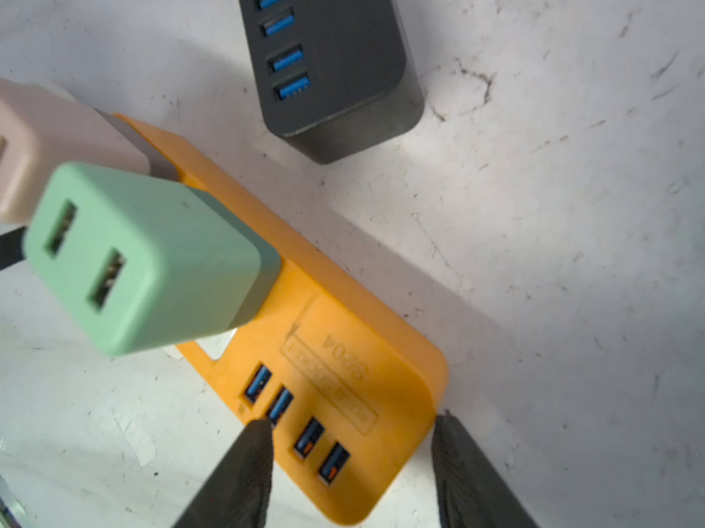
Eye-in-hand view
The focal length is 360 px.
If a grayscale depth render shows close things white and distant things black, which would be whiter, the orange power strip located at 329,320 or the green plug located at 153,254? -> the green plug
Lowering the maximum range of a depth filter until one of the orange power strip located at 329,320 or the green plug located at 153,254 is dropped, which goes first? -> the orange power strip
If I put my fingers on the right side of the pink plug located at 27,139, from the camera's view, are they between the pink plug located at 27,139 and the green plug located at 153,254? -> yes
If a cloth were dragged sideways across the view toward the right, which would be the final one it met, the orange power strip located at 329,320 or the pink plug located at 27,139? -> the orange power strip
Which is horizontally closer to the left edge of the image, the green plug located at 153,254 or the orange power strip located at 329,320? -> the green plug
